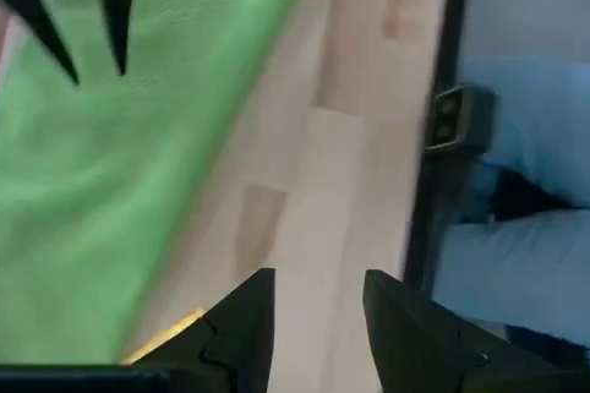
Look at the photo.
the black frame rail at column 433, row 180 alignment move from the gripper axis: Right 4 in / down 1 in
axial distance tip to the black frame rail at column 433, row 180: 9 in
